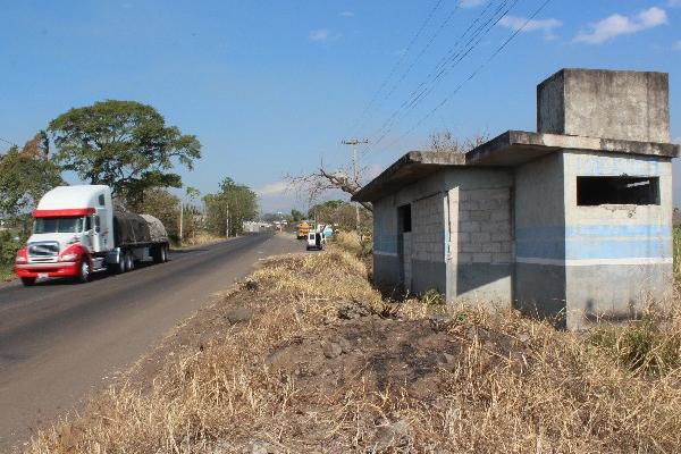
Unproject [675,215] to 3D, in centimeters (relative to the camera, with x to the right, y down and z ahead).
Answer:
(1525, -54, 2930)

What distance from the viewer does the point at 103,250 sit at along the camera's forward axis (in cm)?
2584

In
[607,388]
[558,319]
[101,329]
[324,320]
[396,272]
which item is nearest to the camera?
[607,388]

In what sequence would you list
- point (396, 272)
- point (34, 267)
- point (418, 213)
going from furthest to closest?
point (34, 267), point (396, 272), point (418, 213)

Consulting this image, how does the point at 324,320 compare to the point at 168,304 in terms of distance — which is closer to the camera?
the point at 324,320

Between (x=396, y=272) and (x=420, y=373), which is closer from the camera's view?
(x=420, y=373)

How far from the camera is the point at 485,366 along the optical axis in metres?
5.79

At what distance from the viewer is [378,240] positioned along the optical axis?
22.1 meters

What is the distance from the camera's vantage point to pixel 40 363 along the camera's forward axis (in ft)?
30.5

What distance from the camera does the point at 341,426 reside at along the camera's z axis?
4.68 m

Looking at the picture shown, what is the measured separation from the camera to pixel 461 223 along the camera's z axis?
1276 centimetres

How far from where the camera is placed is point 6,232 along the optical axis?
31484 mm

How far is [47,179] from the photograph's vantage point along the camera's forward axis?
35844 mm

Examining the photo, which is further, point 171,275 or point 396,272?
point 171,275

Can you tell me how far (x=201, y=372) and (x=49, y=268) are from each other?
18851 mm

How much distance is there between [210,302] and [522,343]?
1015 cm

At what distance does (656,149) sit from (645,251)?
5.42 ft

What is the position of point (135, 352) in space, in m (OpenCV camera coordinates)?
(-3.11, 1.90, 9.77)

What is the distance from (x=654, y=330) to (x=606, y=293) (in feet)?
8.36

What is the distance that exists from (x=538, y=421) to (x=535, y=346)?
1802 millimetres

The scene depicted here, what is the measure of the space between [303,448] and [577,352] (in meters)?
3.45

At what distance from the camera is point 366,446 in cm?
442

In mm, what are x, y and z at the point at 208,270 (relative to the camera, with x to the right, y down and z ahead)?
(-5507, 1820, 26828)
